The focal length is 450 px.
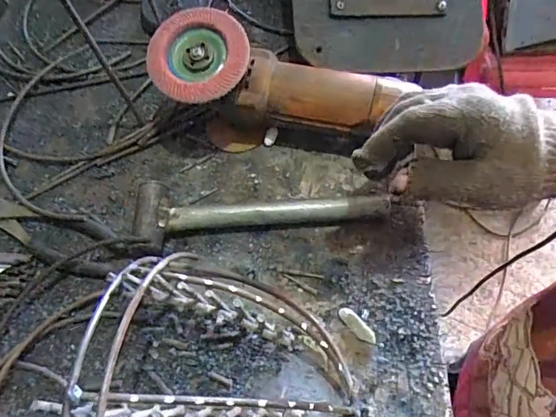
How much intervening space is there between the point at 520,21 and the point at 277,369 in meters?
1.306

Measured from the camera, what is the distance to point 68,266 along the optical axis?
42.7cm

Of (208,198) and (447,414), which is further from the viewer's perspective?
(208,198)

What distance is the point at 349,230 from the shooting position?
433 millimetres

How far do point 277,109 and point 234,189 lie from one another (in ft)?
0.306

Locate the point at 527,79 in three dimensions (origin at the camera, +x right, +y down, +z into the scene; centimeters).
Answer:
(77.2, -40.0, 138.2)

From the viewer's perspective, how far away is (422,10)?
50.4 centimetres

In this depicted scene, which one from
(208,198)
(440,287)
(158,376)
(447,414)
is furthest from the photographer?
(440,287)

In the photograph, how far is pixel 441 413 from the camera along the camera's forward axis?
34.7cm

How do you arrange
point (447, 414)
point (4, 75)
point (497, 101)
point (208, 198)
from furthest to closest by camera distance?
point (4, 75)
point (208, 198)
point (447, 414)
point (497, 101)

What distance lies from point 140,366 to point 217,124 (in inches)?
10.13

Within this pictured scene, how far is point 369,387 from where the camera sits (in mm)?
363

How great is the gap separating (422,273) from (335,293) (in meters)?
0.081

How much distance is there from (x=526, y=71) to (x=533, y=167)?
1301mm

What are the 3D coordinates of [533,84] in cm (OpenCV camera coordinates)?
(78.8, -38.4, 137.9)

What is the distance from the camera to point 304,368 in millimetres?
377

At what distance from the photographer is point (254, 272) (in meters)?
0.422

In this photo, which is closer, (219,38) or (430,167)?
(430,167)

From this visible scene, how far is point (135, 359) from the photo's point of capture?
0.390 metres

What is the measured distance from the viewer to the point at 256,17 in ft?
1.868

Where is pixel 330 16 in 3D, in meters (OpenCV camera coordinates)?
(0.059, -0.214, 0.497)

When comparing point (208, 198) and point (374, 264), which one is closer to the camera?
point (374, 264)

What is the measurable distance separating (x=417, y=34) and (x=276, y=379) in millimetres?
399
